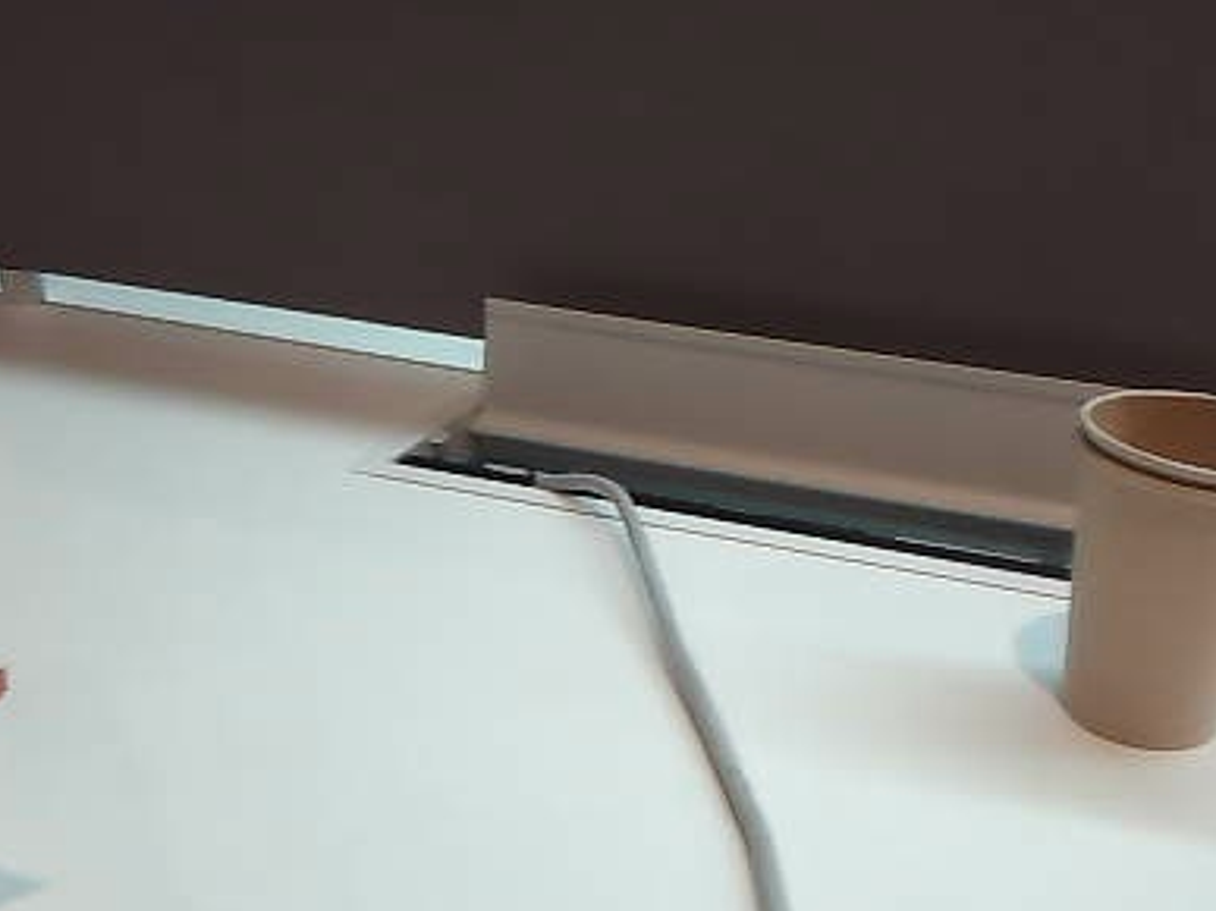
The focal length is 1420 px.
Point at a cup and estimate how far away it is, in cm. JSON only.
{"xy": [1198, 485], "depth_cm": 40.9}
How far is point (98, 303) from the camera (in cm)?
83.3
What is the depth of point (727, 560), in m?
0.572
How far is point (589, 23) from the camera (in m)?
0.652
